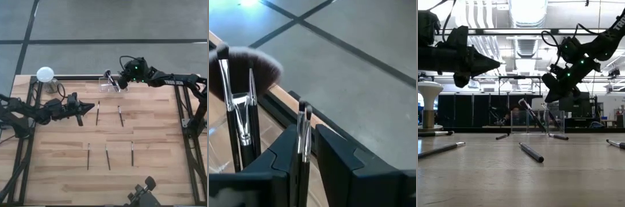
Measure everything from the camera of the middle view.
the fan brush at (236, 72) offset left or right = Left: 0.054 m
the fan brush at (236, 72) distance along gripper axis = 0.049 m
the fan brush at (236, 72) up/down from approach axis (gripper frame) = Up: 0.026 m
